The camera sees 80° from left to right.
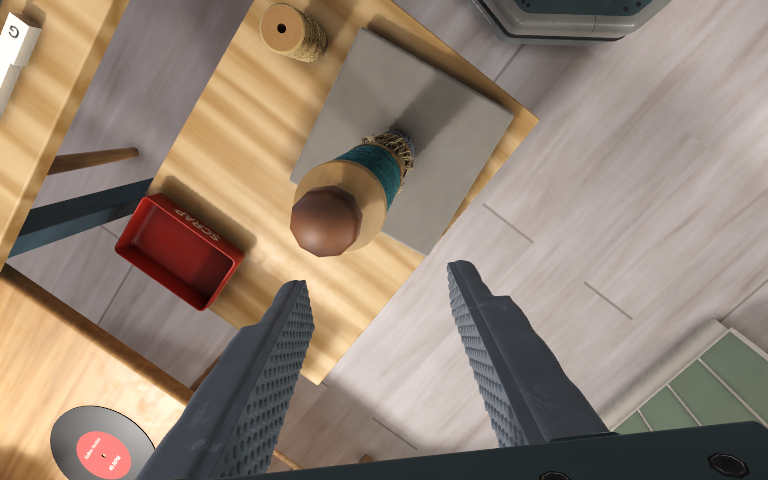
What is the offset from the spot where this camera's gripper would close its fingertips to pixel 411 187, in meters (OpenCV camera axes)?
(0.043, -0.104, 0.485)

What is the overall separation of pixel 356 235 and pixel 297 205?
0.119 feet

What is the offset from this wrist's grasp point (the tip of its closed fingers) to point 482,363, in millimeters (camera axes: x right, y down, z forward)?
(30, 11, -74)

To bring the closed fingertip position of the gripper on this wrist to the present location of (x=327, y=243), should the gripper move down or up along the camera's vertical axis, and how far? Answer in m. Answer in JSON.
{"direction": "up", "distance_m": 0.023}

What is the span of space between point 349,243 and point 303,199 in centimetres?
3.5

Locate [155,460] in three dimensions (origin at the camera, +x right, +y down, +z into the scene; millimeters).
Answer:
(-48, 47, 97)

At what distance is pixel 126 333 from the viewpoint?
5.002 ft

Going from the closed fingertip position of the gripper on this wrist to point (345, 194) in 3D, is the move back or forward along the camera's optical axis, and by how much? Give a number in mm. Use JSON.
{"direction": "forward", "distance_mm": 50}

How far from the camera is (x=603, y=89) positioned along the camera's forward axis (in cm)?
115.1

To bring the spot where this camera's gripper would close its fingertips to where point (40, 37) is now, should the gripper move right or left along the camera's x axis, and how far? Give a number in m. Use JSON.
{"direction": "left", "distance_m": 0.350}

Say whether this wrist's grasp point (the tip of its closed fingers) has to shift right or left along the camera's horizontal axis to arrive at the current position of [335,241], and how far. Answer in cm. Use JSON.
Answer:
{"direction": "left", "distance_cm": 2.4}

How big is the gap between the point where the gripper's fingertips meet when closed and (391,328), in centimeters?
122.5

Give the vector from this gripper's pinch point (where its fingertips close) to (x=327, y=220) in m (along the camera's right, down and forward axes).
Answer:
(-0.028, -0.035, 0.039)

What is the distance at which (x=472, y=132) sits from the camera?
2.164ft

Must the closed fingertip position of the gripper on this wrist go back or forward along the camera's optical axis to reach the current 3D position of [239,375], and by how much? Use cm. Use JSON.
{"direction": "back", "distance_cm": 8.0}

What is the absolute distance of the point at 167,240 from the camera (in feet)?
2.60

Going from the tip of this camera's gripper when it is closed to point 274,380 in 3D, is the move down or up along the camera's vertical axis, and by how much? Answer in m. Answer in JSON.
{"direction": "down", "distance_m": 0.018}

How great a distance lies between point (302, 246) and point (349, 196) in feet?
0.13

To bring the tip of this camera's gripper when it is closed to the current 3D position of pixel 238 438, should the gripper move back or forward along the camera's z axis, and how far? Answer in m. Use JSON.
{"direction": "back", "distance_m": 0.099}

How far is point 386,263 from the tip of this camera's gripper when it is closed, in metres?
0.56
